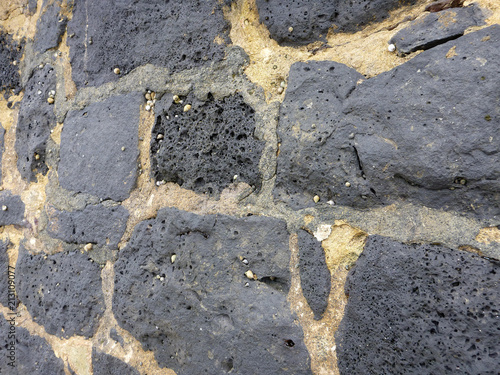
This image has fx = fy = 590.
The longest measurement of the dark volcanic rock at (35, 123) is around 0.220 m.
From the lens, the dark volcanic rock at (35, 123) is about 1.115 m away.
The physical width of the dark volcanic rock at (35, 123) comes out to 0.072 m.
